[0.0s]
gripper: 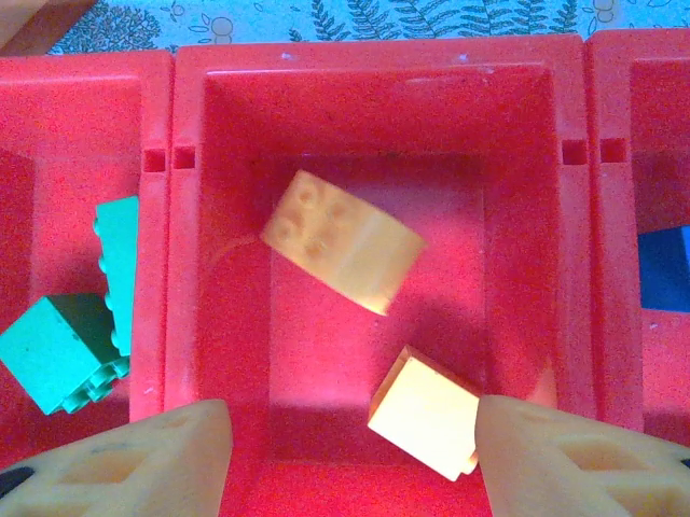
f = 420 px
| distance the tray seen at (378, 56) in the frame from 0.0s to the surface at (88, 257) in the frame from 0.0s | 169mm |
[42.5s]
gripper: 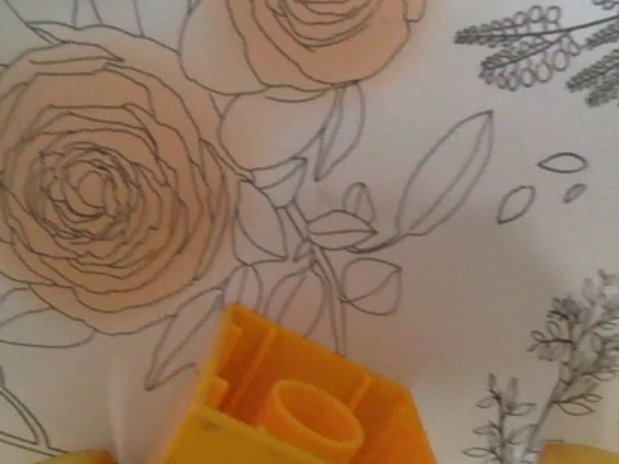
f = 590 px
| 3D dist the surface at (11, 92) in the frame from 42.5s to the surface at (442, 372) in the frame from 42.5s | 73mm |
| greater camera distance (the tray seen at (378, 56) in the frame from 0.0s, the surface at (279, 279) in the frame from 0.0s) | The surface at (279, 279) in the frame from 0.0s |
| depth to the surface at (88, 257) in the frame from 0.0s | 204mm |
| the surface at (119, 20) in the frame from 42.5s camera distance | 78mm |
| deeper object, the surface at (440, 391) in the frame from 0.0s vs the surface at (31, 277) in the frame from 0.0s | The surface at (31, 277) in the frame from 0.0s |
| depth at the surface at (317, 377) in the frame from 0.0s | 192mm |
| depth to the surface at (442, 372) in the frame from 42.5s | 90mm |
